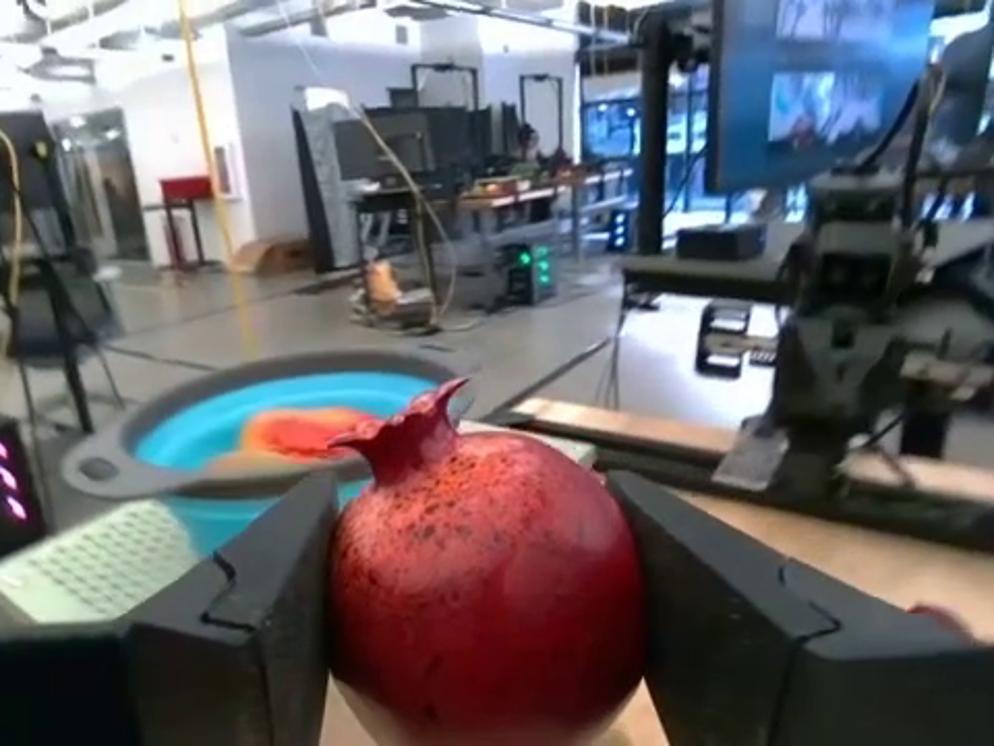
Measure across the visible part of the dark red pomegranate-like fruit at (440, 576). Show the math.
True size ≈ 4.0 cm
Edges: (329, 612), (626, 518)
Apparent size = √((626 - 329)² + (612 - 518)²) = 312 px
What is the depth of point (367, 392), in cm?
45.5
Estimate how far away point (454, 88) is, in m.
5.124
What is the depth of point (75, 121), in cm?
528.4
